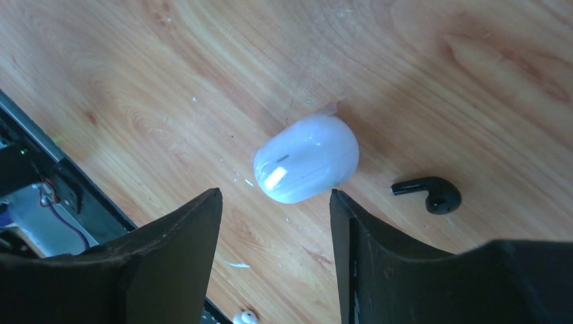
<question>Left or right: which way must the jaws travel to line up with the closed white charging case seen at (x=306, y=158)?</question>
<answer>right</answer>
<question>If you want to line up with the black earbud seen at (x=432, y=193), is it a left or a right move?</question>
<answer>right</answer>
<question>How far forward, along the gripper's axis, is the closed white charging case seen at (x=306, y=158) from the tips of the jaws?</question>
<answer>1.1 centimeters</answer>
